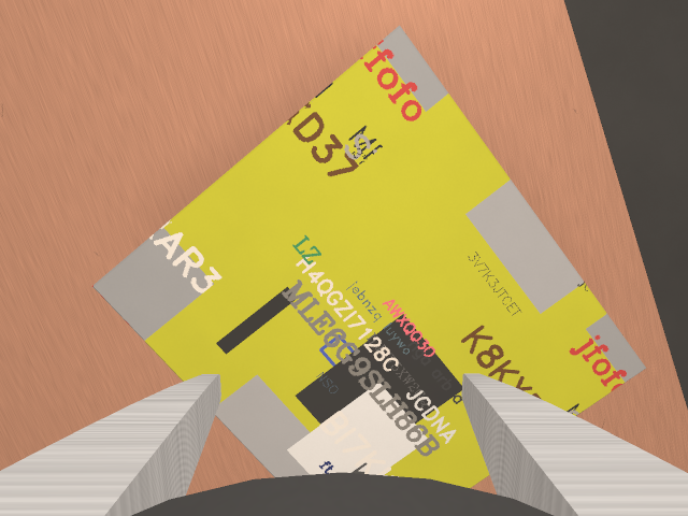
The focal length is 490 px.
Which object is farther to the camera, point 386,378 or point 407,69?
point 386,378

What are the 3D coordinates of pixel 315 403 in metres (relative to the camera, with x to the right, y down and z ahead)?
(-0.013, 0.067, 0.223)

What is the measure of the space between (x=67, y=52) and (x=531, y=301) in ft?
0.91

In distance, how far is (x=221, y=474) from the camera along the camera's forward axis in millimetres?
330

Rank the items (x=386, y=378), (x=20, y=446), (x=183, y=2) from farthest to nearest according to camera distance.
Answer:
1. (x=20, y=446)
2. (x=183, y=2)
3. (x=386, y=378)

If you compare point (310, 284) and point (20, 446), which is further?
point (20, 446)

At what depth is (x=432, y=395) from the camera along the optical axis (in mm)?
223

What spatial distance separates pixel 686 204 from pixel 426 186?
195 millimetres

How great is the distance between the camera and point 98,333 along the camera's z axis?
1.010ft

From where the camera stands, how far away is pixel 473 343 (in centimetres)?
21.8

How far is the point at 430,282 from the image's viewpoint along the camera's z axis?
211mm

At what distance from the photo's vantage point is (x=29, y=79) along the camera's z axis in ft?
0.90

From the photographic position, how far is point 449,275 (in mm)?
211

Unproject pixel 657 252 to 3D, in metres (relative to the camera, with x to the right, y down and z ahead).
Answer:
(0.193, -0.004, 0.300)

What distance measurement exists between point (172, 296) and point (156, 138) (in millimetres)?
117

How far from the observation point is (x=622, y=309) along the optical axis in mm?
308
